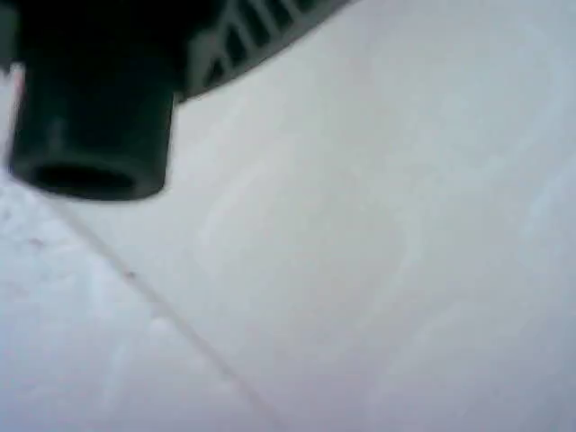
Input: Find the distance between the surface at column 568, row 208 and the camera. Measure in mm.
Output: 263 mm
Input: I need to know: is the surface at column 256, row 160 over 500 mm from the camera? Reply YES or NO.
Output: NO
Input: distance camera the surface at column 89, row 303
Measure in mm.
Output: 276 mm
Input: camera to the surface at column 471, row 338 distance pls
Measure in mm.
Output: 272 mm
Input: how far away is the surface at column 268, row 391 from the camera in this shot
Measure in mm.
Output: 277 mm
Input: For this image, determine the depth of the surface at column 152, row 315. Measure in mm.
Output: 275 mm
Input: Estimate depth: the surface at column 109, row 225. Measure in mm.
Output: 272 mm
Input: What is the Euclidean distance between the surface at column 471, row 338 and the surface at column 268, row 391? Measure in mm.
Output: 139 mm
